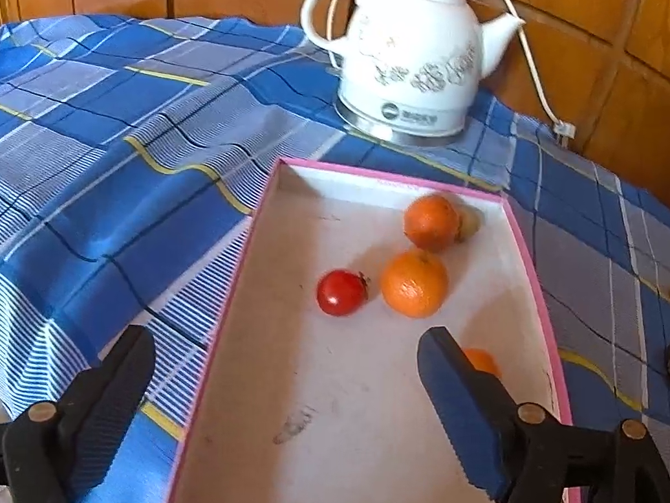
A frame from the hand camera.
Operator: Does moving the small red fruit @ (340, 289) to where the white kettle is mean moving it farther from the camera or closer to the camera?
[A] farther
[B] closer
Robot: [A] farther
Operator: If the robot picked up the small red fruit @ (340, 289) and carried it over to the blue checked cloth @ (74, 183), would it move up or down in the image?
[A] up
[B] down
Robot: [A] up
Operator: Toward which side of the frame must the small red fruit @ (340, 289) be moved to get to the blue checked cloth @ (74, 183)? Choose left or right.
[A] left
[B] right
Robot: [A] left
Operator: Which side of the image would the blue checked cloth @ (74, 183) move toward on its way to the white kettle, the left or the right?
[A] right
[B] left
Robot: [A] right
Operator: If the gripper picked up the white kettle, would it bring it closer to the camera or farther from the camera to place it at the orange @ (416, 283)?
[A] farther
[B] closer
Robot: [B] closer
